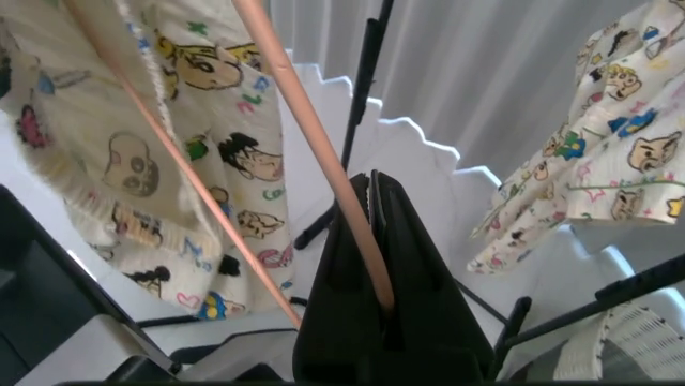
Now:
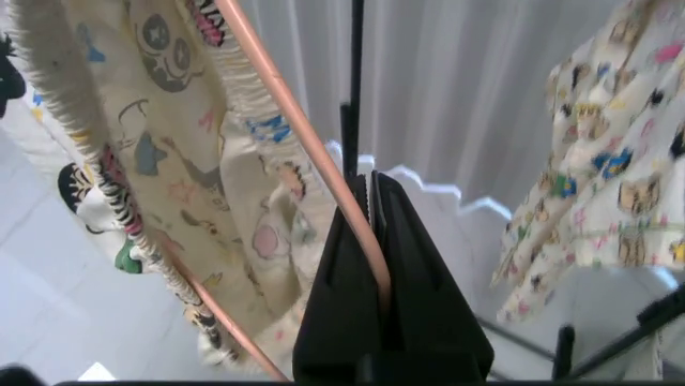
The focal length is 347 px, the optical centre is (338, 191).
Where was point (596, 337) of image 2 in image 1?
[549, 310]
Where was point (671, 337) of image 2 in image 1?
[623, 315]
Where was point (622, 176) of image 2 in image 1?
[639, 134]
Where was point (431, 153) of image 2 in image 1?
[441, 108]
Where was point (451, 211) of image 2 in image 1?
[446, 170]
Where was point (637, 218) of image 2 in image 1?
[643, 174]
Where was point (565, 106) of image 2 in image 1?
[596, 71]
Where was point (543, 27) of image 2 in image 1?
out of view
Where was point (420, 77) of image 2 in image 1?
[451, 23]
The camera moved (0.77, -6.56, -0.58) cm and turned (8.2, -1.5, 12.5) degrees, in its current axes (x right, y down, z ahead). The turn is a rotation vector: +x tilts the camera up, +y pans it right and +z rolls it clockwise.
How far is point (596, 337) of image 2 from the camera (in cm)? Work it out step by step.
In image 1: (549, 310)
Lens distortion: too large to triangulate
Depth by eye ≈ 106.8 cm
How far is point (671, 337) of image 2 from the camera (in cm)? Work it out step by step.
In image 1: (623, 315)
Lens distortion: too large to triangulate
Depth by eye ≈ 73.6 cm
